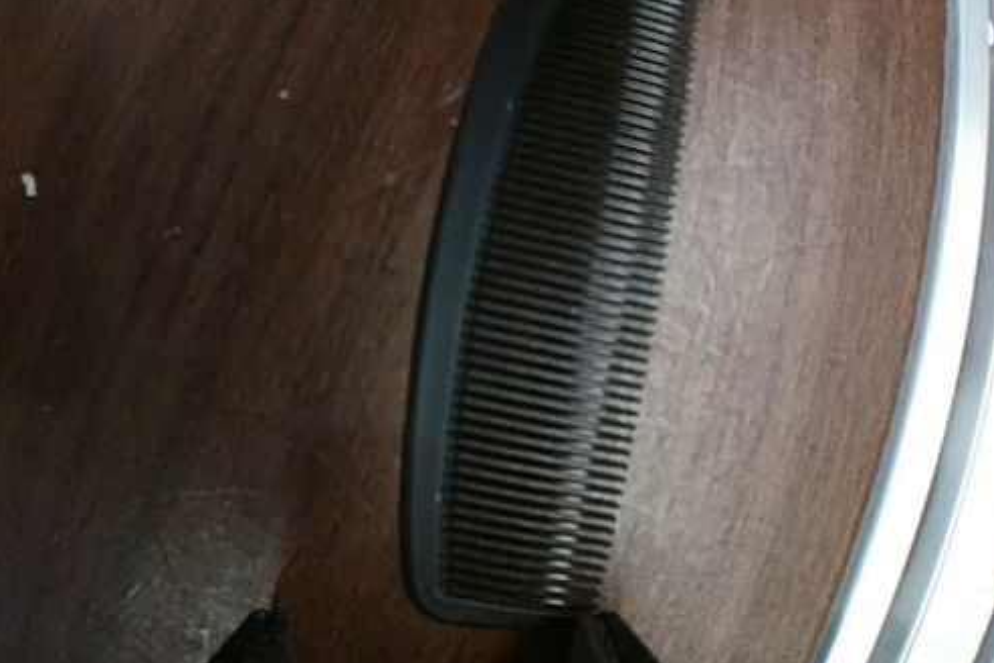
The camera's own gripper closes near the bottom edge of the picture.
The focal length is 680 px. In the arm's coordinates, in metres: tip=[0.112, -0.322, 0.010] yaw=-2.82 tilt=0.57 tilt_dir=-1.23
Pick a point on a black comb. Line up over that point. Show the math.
Black comb: at (546, 269)
Where the gripper would land: (434, 643)
Gap right in the picture ≈ 0.017 m
Gap up in the picture ≈ 0.057 m
Picture right, in the arm's axes = (cos(yaw), sin(yaw)) = (cos(-2.82), sin(-2.82)) = (-0.949, -0.316)
Picture up, in the arm's axes = (-sin(yaw), cos(yaw)) = (0.316, -0.949)
Move = gap right × picture right + gap up × picture up = 0.017 × (-0.949, -0.316) + 0.057 × (0.316, -0.949) = (0.002, -0.059) m
New position = tip + move = (0.112, -0.322) + (0.002, -0.059) = (0.114, -0.381) m
Distance to move = √(0.002² + (-0.059)²) = 0.059 m
Lined up before the move (within 0.02 m)? 0.059 ≥ 0.02, so no
